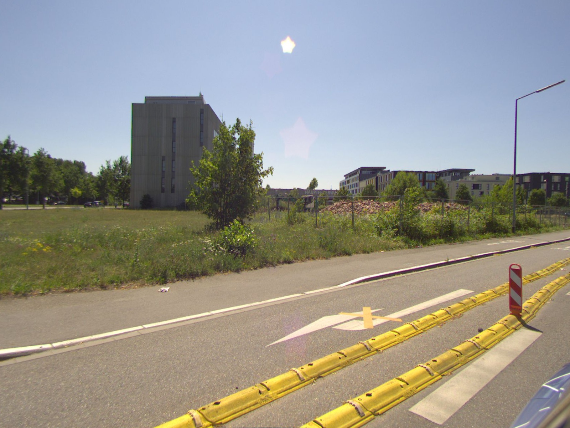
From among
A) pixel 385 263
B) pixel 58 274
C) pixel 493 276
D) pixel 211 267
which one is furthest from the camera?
pixel 385 263

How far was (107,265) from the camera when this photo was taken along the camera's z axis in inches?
292

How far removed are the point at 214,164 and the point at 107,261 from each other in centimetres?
896

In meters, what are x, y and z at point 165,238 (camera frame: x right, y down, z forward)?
(-4.08, 0.79, 11.92)

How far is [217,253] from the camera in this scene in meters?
8.50

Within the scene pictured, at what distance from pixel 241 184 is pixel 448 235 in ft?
33.3

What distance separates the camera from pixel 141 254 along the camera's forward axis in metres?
7.55

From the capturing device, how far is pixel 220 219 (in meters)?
16.2

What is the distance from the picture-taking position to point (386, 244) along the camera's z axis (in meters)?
12.8

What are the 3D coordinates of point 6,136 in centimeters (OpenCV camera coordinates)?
(-4051, -1080, 4968)

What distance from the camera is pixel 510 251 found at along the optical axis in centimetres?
1437

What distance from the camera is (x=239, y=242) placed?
8880 millimetres

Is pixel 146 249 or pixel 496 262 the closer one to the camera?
pixel 146 249

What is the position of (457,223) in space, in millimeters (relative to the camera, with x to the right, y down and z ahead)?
(8470, 449, 17817)

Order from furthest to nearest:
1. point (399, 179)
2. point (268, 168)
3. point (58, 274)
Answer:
point (399, 179)
point (268, 168)
point (58, 274)

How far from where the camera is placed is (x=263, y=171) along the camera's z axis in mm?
16612

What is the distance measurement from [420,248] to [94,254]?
1091cm

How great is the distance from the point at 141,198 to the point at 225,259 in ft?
238

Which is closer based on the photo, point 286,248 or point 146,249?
point 146,249

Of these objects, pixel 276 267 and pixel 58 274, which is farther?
pixel 276 267

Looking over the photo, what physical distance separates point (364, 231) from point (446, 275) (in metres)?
7.80

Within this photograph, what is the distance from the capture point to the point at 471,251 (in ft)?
42.5

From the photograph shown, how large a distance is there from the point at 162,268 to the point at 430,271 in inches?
253
